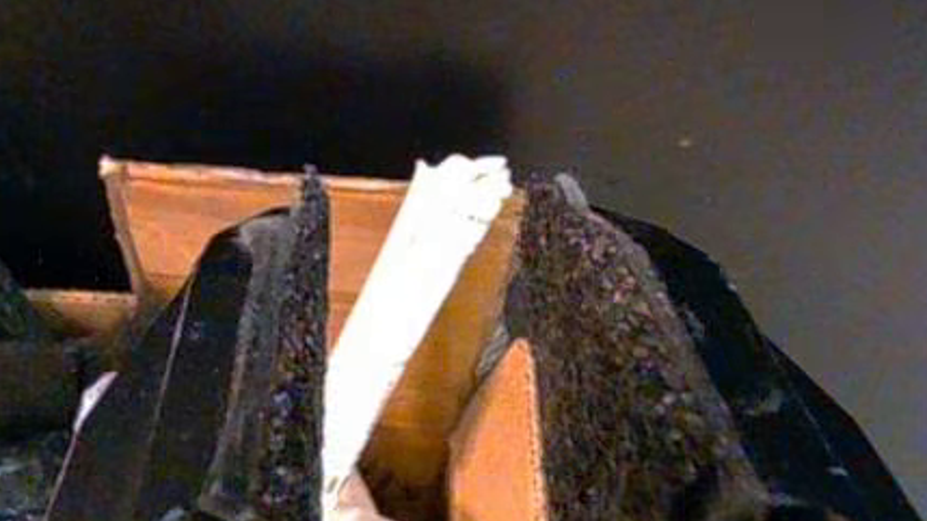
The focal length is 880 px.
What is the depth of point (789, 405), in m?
0.066
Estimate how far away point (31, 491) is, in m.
0.358
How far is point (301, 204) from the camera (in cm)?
9.3
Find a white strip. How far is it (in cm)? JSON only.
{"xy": [452, 206], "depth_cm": 28.5}
